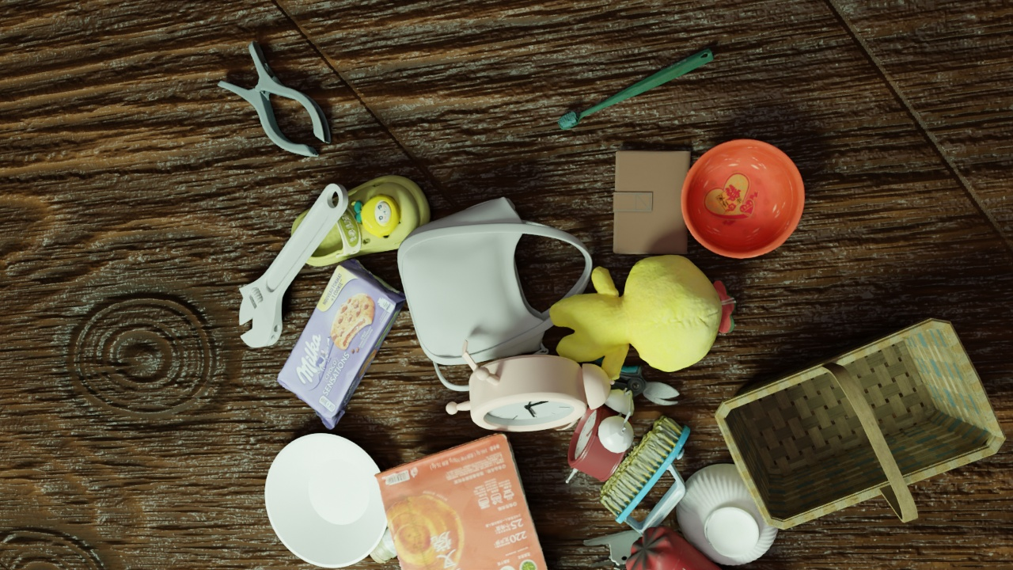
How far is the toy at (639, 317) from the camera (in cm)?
82.5
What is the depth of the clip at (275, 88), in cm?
92.9
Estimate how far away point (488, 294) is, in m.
0.824
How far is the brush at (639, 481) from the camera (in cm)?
85.5
